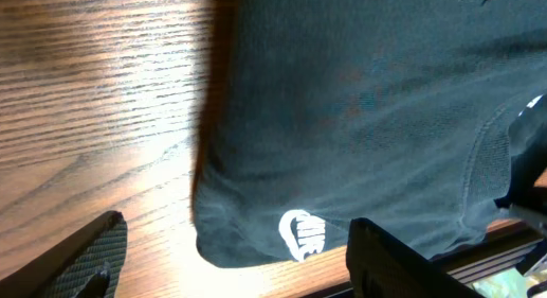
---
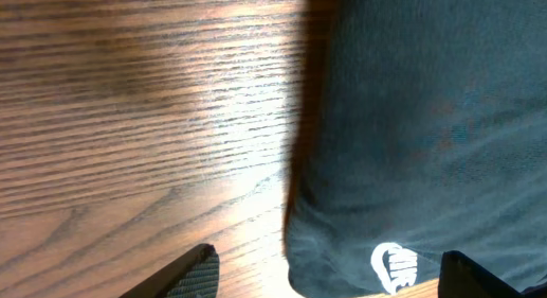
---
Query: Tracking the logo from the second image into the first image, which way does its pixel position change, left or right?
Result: Left
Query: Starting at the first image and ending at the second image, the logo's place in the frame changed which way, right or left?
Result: Right
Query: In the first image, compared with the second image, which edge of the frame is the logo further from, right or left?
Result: Right
